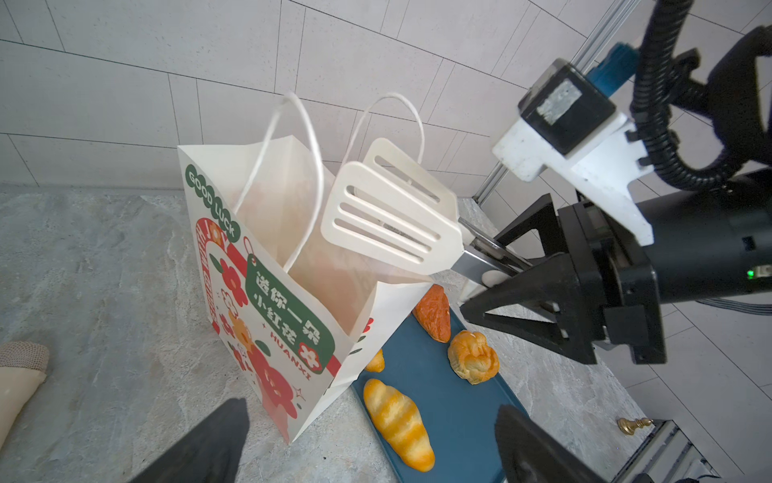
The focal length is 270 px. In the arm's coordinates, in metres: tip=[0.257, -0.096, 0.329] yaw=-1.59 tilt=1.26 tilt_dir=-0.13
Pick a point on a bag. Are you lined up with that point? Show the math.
Bag: at (267, 292)
Going straight down, the gripper lands: below the picture
Error right in the picture ≈ -0.055 m
Error up in the picture ≈ 0.103 m
Picture right, in the arm's axes = (cos(yaw), sin(yaw)) = (cos(-1.59), sin(-1.59)) = (-0.019, -1.000)
Picture up, in the arm's axes = (-sin(yaw), cos(yaw)) = (1.000, -0.019)
Move = error right × picture right + error up × picture up = -0.055 × (-0.019, -1.000) + 0.103 × (1.000, -0.019) = (0.104, 0.053) m
Goal = tip + move = (0.257, -0.096) + (0.104, 0.053) = (0.361, -0.043) m
Distance to move = √(0.104² + 0.053²) = 0.117 m
Lined up (within 0.02 m)? 0.117 ≥ 0.02, so no
